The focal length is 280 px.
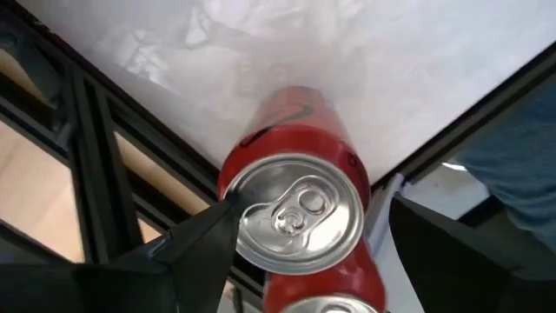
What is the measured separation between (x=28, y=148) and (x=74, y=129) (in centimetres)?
12.4

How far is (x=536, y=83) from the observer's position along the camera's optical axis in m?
0.197

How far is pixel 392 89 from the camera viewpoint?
0.209 meters

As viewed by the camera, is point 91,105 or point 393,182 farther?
point 393,182

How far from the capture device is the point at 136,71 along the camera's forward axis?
21.1 cm

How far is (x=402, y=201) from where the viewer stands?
95 millimetres

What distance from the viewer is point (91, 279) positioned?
37mm

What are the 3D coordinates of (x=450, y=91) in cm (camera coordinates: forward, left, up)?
(20.8, -12.7, 5.0)

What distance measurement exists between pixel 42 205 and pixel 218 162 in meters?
0.184

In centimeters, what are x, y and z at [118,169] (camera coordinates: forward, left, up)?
(16.5, 9.5, -0.6)

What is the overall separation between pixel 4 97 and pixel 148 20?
122 mm

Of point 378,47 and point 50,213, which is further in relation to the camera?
point 50,213

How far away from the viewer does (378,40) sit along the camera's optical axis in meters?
0.194

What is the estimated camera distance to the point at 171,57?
206 mm

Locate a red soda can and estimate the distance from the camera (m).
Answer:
(295, 188), 0.105 m

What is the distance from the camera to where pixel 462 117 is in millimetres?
216

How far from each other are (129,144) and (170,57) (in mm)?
80

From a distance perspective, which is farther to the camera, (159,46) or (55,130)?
(159,46)
